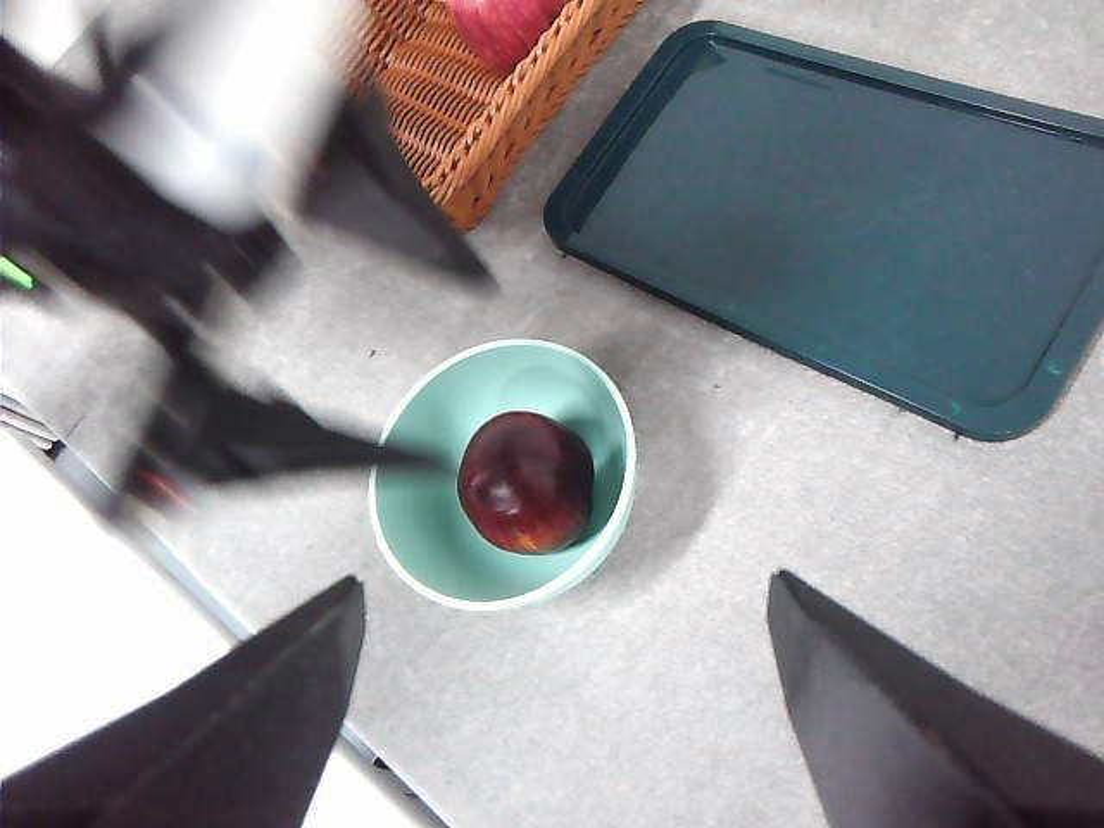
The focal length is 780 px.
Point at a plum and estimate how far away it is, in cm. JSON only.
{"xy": [526, 482], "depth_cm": 30.6}
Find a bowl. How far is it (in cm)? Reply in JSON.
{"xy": [411, 520], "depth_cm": 33.5}
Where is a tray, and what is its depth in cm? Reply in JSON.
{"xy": [846, 207], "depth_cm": 38.1}
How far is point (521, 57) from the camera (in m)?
0.439
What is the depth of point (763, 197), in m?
0.398
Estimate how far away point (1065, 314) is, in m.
0.327
